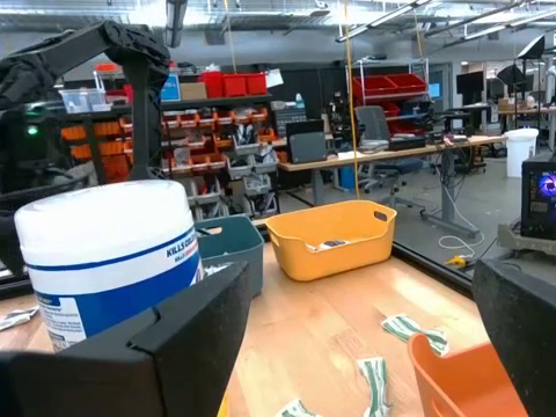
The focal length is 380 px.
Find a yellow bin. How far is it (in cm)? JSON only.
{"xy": [352, 221], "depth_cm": 71.2}
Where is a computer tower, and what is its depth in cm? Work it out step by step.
Pixel: (550, 175)
Endpoints: (549, 239), (552, 159)
Size in the image = √((552 − 549)² + (239 − 159)²) = 80 px
Actual size ≈ 50.7 cm
Depth = focal length × actual size / size in the image = 380 × 50.7 / 80 = 240.8 cm
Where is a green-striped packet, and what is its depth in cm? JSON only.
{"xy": [399, 324], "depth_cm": 44.0}
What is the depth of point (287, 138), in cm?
237.8
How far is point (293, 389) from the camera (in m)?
0.36
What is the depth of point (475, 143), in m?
2.85
